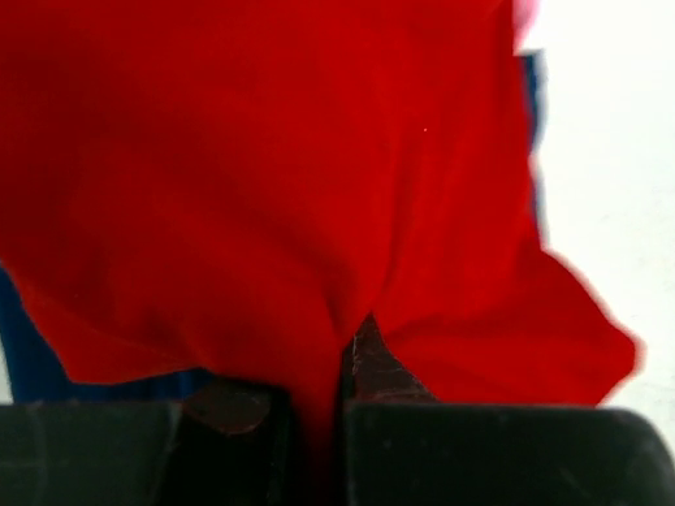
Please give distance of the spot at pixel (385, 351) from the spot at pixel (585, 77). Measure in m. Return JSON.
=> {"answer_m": 0.248}
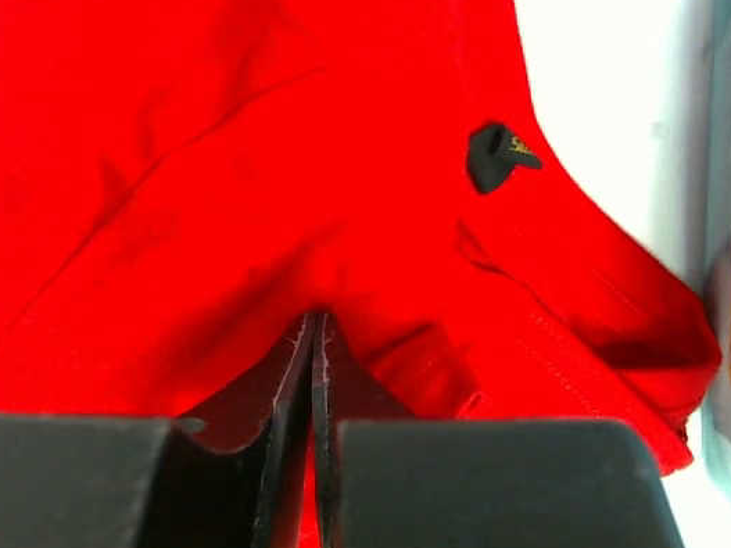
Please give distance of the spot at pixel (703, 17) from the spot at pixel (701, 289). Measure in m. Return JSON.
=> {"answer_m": 0.077}
